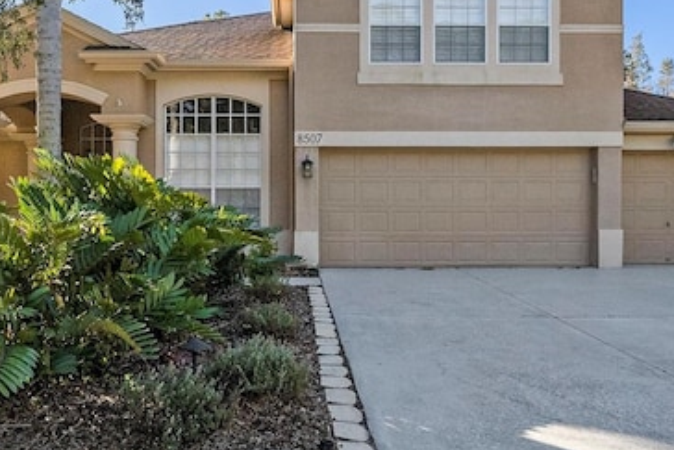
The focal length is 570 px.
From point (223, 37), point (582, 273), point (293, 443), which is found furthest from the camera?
point (223, 37)

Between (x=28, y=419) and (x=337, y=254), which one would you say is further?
(x=337, y=254)

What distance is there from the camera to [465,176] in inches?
448

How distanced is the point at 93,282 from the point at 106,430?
1071mm

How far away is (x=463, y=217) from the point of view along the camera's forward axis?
11390mm

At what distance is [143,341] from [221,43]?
34.4 ft

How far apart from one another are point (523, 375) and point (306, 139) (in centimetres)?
708

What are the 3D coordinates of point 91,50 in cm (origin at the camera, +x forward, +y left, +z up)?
(1090, 478, 340)

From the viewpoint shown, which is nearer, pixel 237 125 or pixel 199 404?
pixel 199 404

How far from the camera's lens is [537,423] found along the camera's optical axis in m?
3.80

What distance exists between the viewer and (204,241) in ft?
14.2

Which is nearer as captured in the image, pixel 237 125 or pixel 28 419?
pixel 28 419

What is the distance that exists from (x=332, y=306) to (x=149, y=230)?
3546 mm

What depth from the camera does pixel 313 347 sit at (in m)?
5.49

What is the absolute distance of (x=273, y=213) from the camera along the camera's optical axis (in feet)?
39.2

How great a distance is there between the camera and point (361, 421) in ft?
12.3

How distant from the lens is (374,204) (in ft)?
37.1

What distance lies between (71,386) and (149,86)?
8939 millimetres

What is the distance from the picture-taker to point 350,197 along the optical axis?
37.0ft

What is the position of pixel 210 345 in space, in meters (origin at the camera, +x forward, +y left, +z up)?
(5.01, 1.12, -1.05)

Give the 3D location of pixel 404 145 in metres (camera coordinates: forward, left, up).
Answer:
(11.07, -1.31, 1.56)

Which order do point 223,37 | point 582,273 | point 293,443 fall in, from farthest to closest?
point 223,37
point 582,273
point 293,443

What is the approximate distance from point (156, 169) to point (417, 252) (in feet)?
18.4
